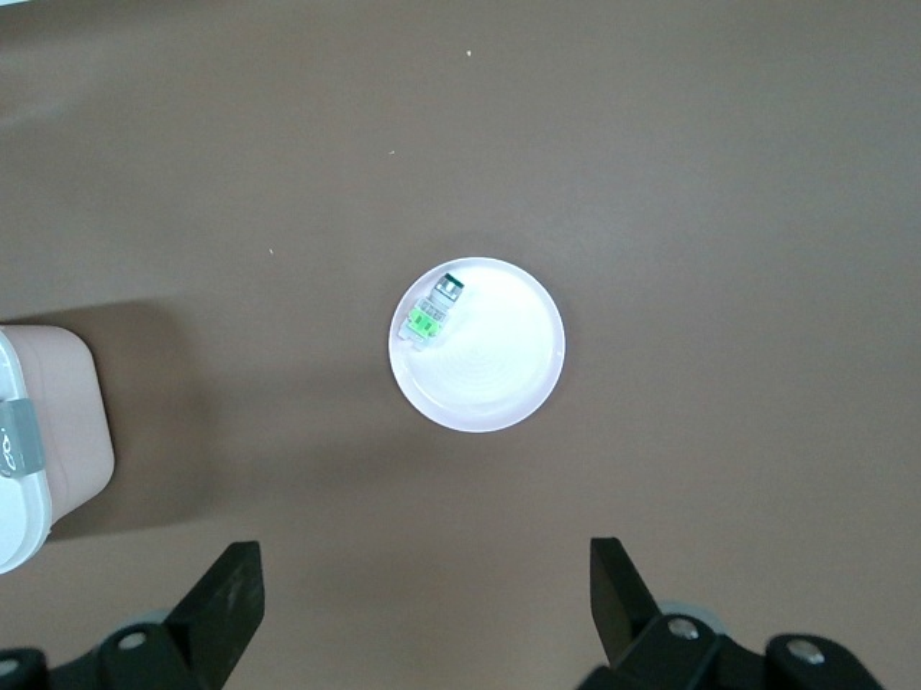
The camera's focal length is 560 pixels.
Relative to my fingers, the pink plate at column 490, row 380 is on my right.
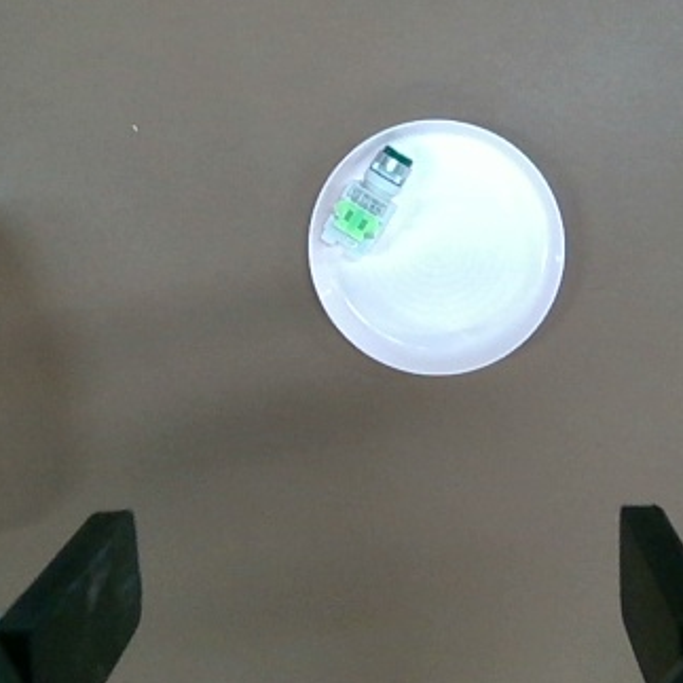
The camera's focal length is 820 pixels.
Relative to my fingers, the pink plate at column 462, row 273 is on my right.
